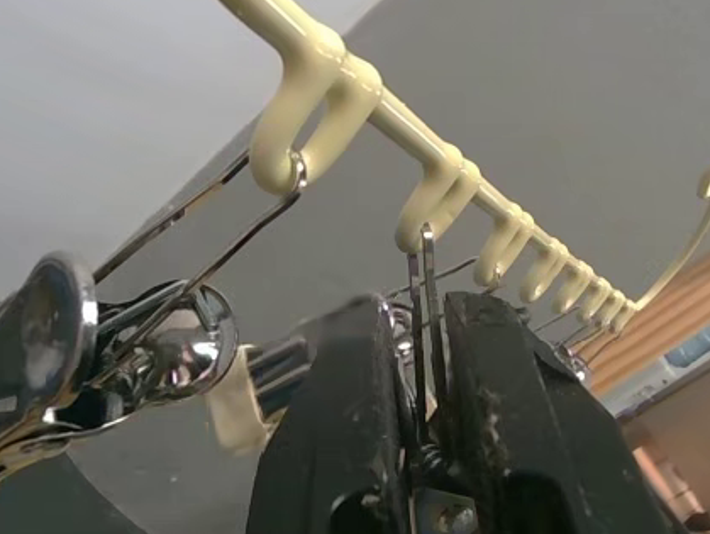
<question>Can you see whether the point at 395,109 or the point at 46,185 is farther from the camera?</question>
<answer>The point at 46,185.</answer>
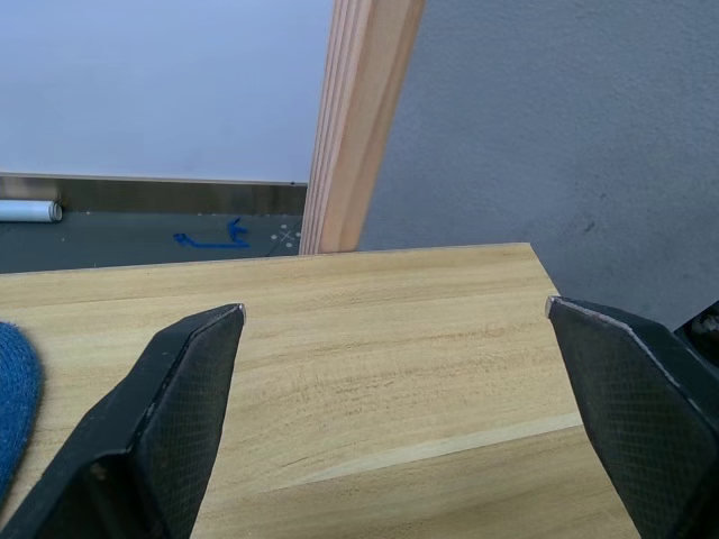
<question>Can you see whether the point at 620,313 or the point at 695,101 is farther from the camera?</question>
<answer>The point at 695,101.</answer>
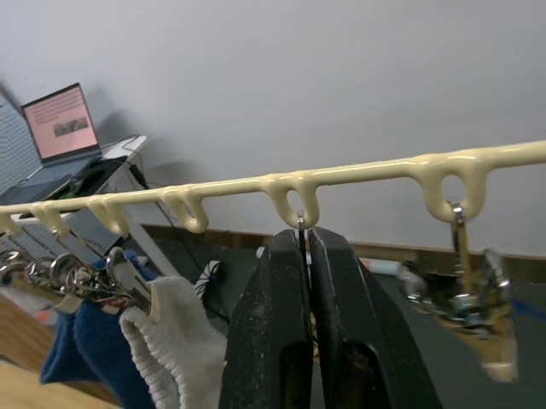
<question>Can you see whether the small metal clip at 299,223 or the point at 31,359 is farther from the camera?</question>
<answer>The point at 31,359.</answer>
